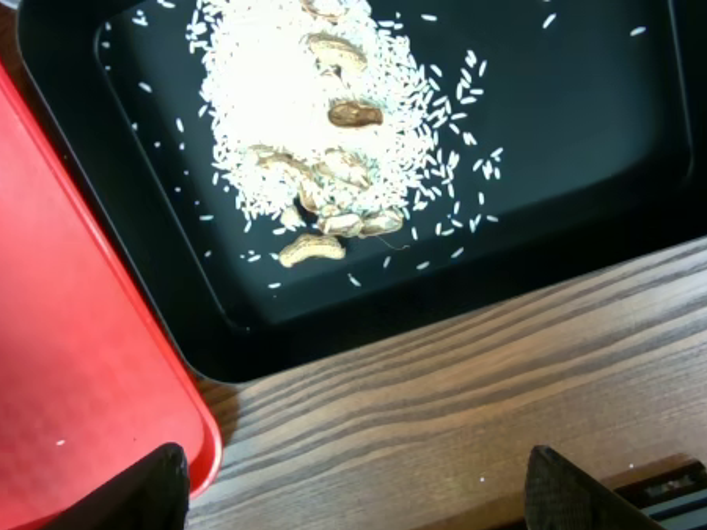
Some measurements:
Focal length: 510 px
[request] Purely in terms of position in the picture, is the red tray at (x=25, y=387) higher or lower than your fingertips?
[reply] higher
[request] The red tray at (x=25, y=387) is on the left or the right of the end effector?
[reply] left
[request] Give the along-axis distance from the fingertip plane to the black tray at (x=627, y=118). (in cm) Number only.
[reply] 17.1
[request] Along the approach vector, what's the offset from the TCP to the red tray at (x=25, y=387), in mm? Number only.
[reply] 172
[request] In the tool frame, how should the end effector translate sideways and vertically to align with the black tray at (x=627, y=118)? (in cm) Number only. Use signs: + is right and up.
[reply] +12.4, +4.3
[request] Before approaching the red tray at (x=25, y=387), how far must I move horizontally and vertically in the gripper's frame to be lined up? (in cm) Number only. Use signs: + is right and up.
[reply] -19.5, -10.9
